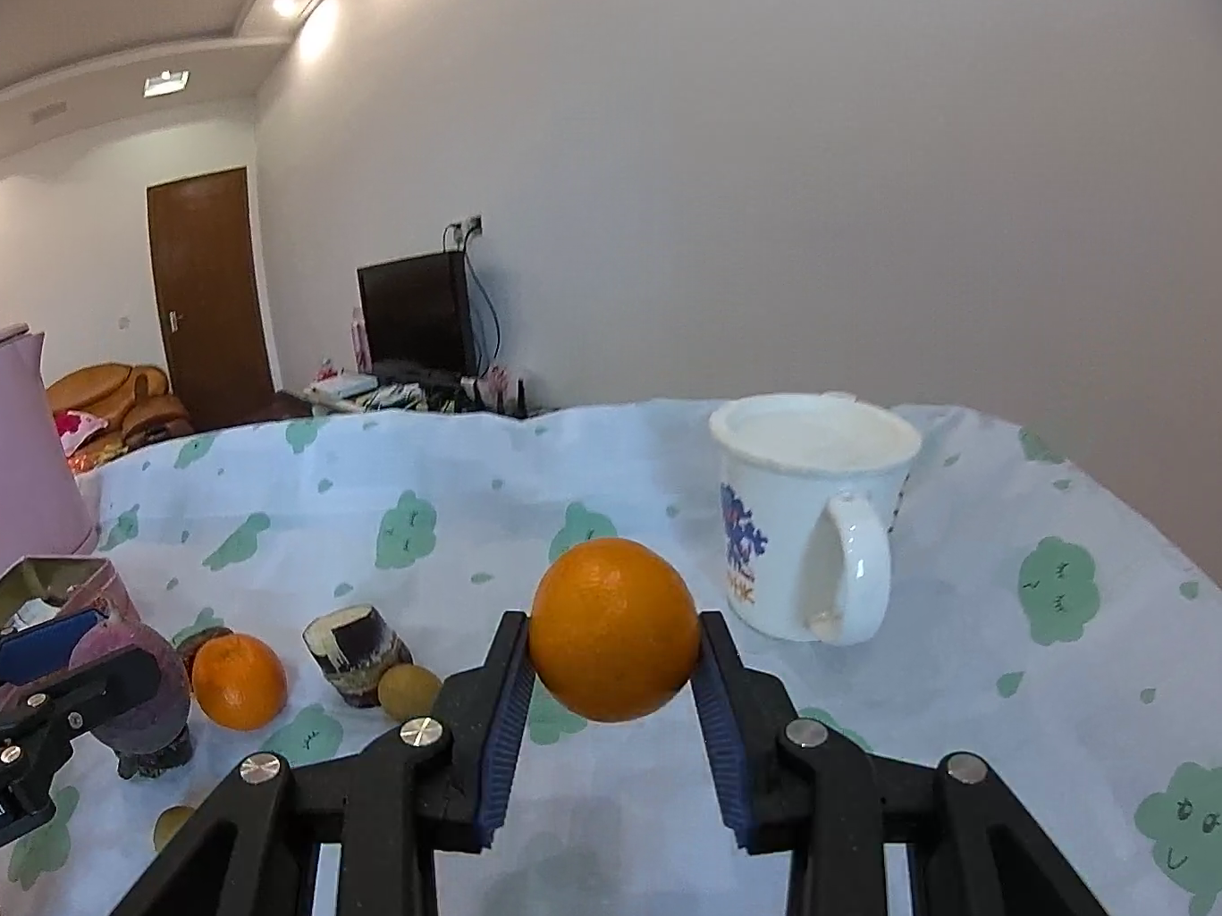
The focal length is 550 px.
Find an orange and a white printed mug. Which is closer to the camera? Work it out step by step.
Orange: pixel (611, 628), depth ≈ 9.9 cm
White printed mug: pixel (806, 524), depth ≈ 21.1 cm
Depths: 9.9 < 21.1
Closer to the camera: orange
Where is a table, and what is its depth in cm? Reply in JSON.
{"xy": [1048, 720], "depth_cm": 15.7}
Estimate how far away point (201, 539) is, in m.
0.35
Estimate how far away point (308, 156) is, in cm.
242.3
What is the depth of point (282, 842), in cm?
5.4
